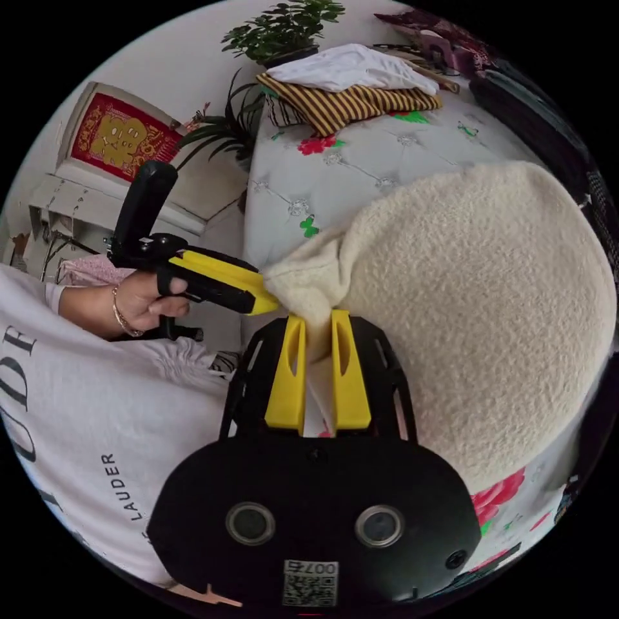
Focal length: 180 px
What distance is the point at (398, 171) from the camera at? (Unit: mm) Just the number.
223
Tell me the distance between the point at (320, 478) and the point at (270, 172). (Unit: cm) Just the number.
48
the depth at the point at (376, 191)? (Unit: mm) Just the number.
237
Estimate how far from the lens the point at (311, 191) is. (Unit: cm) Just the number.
28
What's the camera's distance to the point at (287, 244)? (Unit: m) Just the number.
0.29
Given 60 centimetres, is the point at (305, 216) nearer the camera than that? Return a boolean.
True
